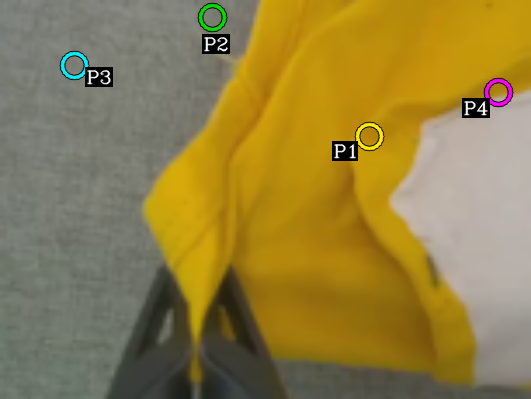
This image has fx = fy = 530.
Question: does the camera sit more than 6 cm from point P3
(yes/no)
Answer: yes

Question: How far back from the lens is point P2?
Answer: 14.1 cm

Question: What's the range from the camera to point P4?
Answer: 12.3 cm

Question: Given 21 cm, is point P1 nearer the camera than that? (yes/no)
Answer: yes

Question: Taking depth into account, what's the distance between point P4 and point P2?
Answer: 7.3 cm

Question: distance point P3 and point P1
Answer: 7.6 cm

